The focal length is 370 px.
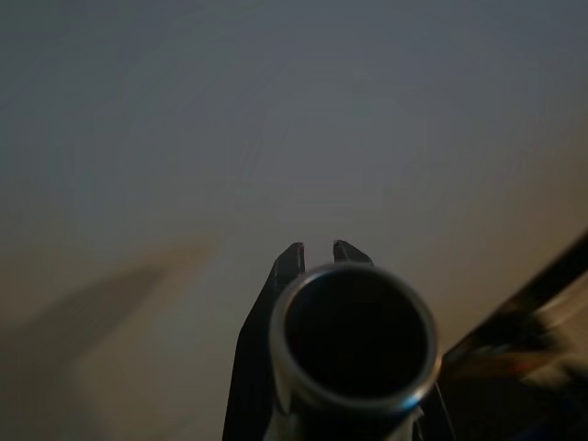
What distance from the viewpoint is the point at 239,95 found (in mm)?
129

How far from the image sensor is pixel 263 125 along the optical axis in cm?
14.3

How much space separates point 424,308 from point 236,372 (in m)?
0.036

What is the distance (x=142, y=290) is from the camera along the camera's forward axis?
0.156m

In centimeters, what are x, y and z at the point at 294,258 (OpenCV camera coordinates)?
(0.0, 0.9, 9.5)

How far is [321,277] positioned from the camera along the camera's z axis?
0.066m

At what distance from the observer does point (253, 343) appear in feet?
0.236

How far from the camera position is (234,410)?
0.063 metres

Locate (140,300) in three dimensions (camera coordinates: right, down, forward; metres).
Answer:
(-0.067, 0.034, 0.158)

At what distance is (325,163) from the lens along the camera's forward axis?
0.173 metres

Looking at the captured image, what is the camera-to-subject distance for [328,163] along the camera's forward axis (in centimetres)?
17.4

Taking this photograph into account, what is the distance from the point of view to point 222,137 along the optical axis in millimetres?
135

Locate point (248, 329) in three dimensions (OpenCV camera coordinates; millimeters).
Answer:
(-9, 22, 76)
